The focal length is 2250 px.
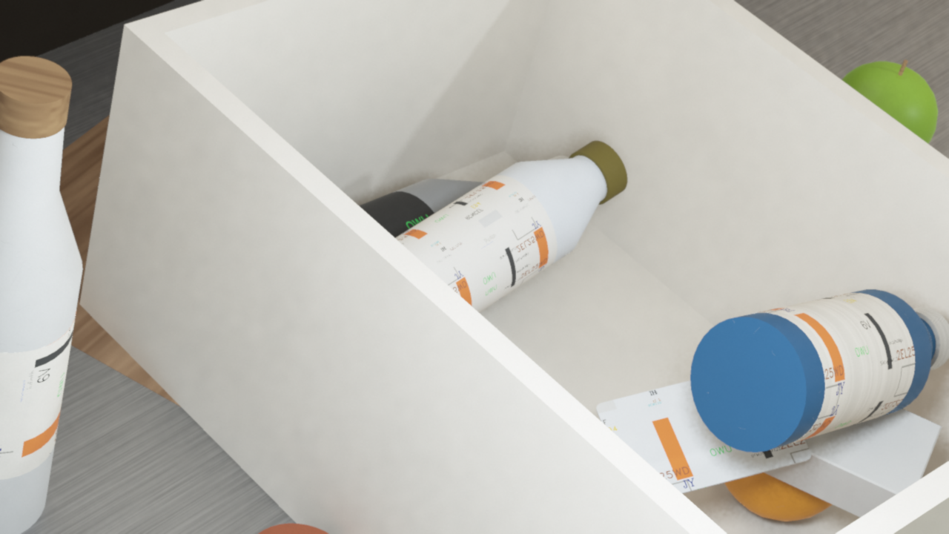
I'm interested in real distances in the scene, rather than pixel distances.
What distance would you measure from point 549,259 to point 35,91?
32.5 centimetres

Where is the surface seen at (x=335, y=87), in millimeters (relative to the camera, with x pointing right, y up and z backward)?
(-70, 90, -1130)

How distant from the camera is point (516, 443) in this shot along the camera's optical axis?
902 millimetres

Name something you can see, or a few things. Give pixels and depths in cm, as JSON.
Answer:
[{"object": "bottle", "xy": [814, 367], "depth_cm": 93.2}]

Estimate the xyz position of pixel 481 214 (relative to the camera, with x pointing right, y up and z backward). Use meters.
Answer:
(0.003, 0.025, -1.081)

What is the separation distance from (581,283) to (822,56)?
12.81 inches

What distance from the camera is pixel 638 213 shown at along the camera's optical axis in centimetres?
122.6

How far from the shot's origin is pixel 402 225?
111.9cm

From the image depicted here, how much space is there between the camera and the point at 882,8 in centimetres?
151.6

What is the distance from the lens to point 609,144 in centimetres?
122.5

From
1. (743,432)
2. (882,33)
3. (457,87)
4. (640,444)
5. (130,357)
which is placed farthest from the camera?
(882,33)

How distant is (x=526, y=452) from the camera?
89.9 centimetres

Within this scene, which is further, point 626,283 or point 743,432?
point 626,283

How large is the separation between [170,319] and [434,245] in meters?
0.129

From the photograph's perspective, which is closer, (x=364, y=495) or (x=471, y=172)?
(x=364, y=495)

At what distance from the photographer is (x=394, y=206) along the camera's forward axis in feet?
3.703

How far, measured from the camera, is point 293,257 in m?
0.971

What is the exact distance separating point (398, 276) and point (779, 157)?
292mm
